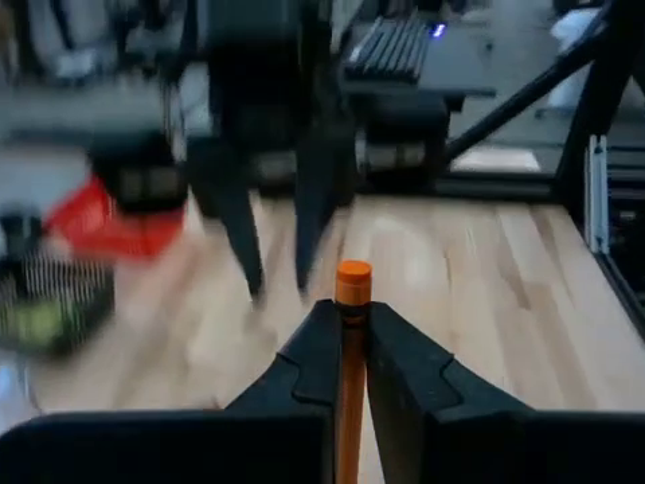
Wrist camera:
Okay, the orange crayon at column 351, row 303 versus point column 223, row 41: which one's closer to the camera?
the orange crayon at column 351, row 303
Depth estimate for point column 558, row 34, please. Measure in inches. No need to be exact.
117 in
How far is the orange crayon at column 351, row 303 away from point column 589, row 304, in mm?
474 mm
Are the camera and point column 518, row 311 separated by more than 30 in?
no
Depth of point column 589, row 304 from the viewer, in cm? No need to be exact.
47 cm
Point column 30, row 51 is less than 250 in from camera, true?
yes
